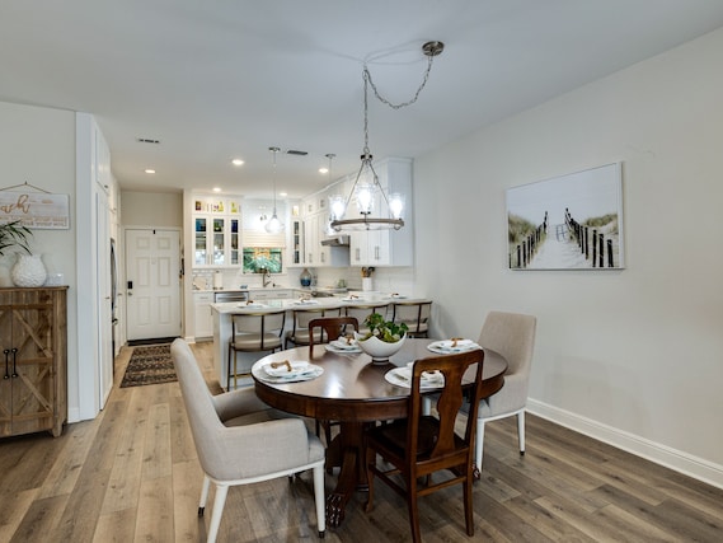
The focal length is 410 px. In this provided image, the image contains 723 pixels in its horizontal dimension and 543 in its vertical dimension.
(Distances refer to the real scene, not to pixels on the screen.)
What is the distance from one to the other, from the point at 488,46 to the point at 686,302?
79.6 inches

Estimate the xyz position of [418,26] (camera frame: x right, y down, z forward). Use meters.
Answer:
(0.32, -1.37, 2.30)

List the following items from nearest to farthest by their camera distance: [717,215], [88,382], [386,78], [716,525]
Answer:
[716,525]
[717,215]
[386,78]
[88,382]

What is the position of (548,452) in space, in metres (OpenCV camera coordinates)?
(1.31, 1.27, 2.90)

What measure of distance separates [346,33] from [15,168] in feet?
9.61

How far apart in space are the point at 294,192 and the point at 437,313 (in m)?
3.81

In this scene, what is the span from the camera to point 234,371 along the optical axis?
13.8ft

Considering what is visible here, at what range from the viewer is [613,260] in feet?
9.68

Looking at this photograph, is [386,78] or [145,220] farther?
[145,220]

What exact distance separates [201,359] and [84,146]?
3.33 metres

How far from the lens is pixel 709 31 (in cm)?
244

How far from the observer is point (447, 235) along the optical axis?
15.2ft

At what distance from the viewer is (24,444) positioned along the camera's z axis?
3092 millimetres

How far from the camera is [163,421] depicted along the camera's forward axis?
139 inches

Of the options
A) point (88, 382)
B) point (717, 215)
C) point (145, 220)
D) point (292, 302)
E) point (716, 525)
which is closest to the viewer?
point (716, 525)

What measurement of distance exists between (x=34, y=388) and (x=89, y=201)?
61.3 inches

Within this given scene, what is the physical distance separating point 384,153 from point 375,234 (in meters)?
1.03

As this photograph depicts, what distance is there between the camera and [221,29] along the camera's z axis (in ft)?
7.63

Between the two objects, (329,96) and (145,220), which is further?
(145,220)

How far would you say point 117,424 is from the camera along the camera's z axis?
3.46m

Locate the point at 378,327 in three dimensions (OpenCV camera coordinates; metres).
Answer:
(0.10, 0.33, 2.42)

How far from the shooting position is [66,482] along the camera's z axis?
8.30ft

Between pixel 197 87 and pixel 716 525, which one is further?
pixel 197 87
